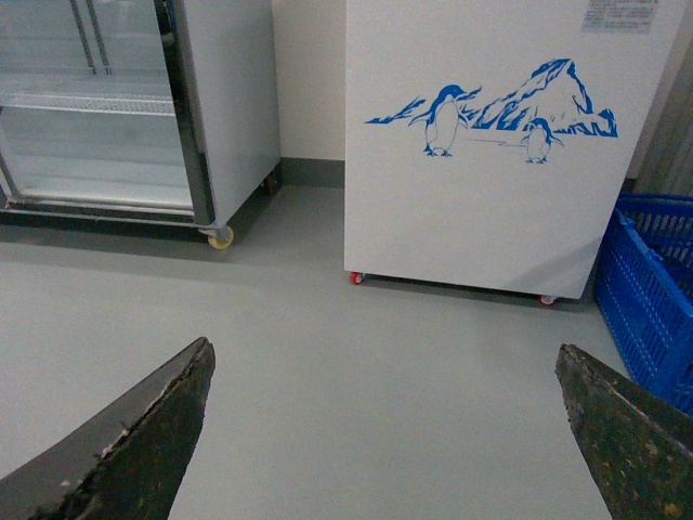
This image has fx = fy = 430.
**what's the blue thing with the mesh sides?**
a plastic basket

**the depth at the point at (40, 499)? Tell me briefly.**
Approximately 2.2 inches.

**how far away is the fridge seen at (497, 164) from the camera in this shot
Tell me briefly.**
Approximately 30.0 inches.

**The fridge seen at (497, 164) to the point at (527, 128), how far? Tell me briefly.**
Close to 3.0 inches.

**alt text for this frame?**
Gripper view of refrigeration units on small casters standing on a plain grey floor.

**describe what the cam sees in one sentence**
A grey floor with a glass-front fridge at left, a white freezer-like cabinet with a blue penguin picture in the middle, a blue basket at right, and two dark gripper fingers in the foreground.

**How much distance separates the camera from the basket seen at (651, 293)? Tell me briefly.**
28.3 inches from the camera.

